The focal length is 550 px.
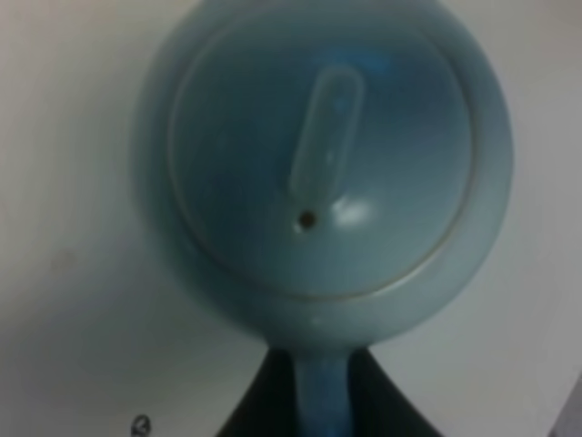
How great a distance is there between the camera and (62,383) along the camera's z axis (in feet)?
0.66

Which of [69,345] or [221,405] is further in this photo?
[221,405]

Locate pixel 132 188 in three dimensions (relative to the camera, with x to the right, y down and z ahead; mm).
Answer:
(-51, -11, 179)

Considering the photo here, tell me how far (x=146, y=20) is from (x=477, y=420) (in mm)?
271

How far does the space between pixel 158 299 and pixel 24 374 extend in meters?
0.05

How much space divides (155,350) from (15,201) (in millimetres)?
76

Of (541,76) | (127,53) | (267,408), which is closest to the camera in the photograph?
(267,408)

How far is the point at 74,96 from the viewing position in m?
0.17

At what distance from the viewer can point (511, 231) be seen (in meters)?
0.26

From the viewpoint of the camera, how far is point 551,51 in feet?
0.77

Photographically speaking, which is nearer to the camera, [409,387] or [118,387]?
[118,387]

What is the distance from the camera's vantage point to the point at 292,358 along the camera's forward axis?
11.0cm

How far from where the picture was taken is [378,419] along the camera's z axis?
0.09m

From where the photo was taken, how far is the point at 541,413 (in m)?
0.33

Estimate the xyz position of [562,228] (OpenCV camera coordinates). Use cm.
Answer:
(13.5, 0.3, 27.5)

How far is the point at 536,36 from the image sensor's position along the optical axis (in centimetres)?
22.8

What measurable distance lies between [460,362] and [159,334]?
15.8 cm

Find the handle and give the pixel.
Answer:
(324,395)
